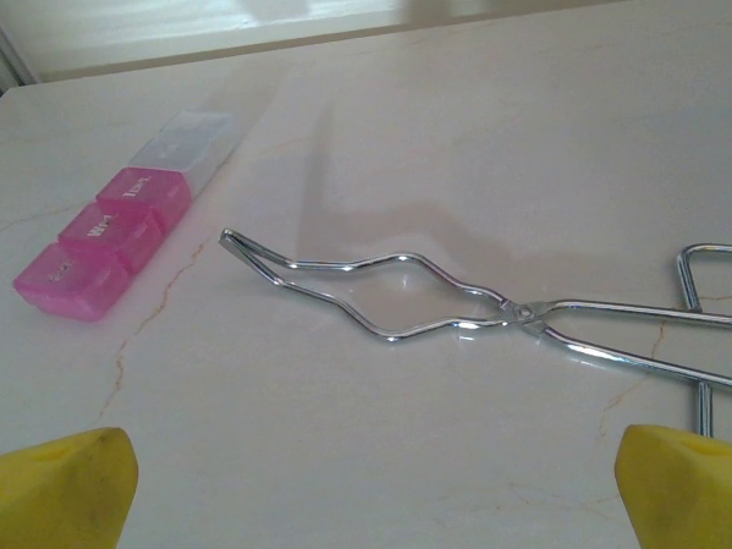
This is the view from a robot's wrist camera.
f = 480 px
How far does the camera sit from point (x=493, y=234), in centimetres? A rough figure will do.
22 cm.
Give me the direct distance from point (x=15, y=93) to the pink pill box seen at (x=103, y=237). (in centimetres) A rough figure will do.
27 cm.
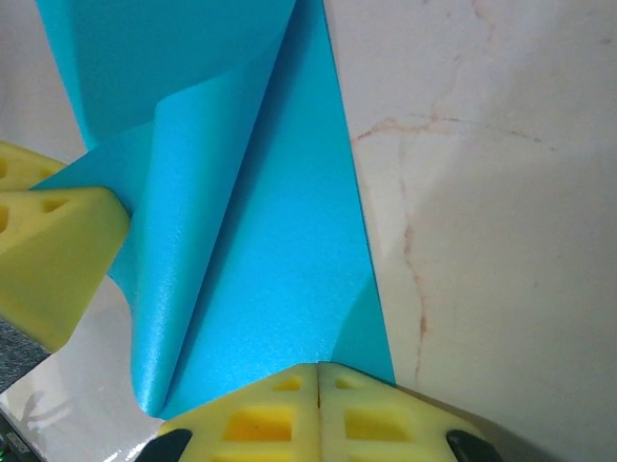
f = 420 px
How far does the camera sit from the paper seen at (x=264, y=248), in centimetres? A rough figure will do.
9 cm.
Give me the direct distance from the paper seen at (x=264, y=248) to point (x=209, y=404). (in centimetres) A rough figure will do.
3 cm.
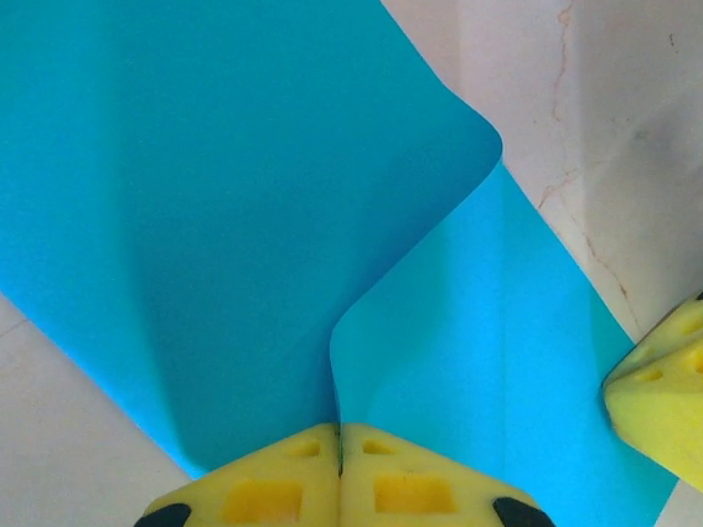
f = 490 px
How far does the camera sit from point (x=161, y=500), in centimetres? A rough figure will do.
6 cm.
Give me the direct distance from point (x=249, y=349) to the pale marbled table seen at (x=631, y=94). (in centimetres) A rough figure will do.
13 cm.
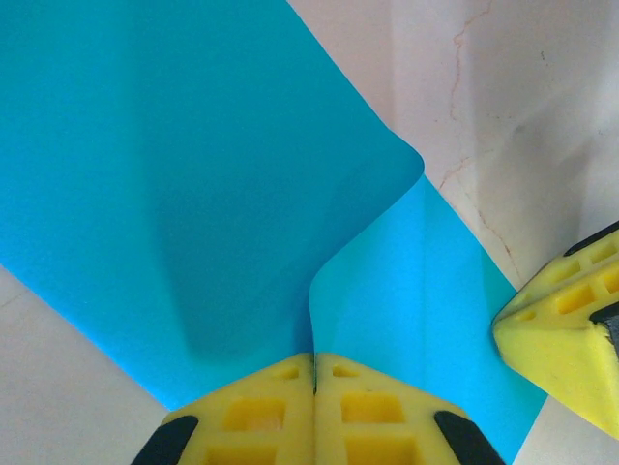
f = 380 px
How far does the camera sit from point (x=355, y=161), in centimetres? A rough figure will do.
11 cm.
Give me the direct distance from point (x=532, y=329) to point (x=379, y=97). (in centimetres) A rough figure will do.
8 cm.
